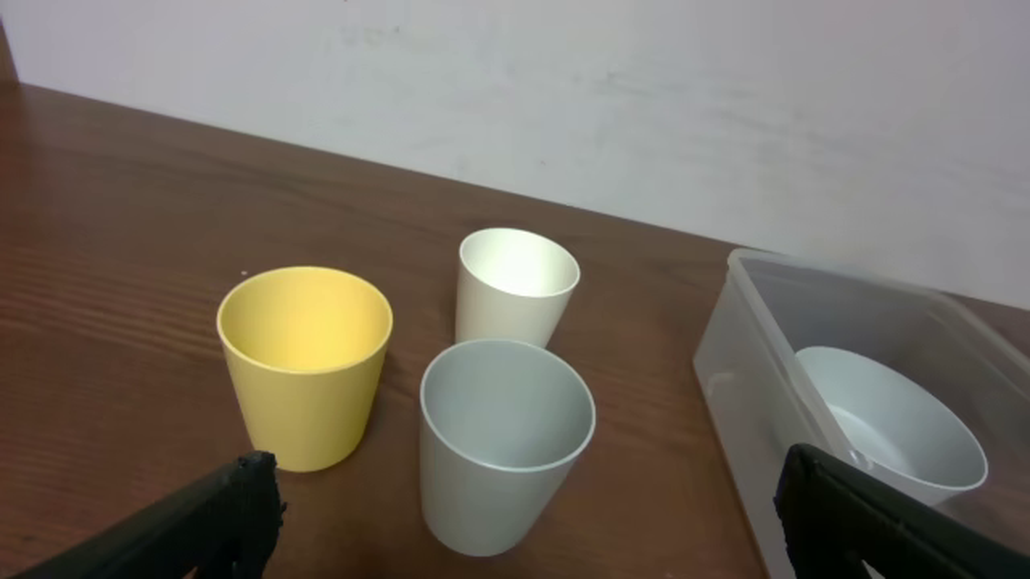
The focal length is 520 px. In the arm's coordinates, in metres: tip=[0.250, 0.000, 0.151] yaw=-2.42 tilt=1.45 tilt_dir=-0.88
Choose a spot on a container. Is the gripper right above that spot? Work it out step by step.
Container: pixel (799, 304)
Where the gripper would land: below the image
Gap right in the image: about 0.233 m
Gap up in the image: about 0.254 m
Image right, in the arm's axes = (cos(yaw), sin(yaw)) = (cos(-2.42), sin(-2.42)) = (-0.751, -0.661)
Image up, in the arm's axes = (-sin(yaw), cos(yaw)) = (0.661, -0.751)
Move = gap right * image right + gap up * image up = 0.233 * (-0.751, -0.661) + 0.254 * (0.661, -0.751) = (-0.007, -0.345) m
New position = tip + move = (0.250, 0.000) + (-0.007, -0.345) = (0.243, -0.345) m
Distance to move = sqrt((-0.007)^2 + (-0.345)^2) = 0.345 m
Lined up (within 0.02 m)? 0.345 >= 0.02, so no
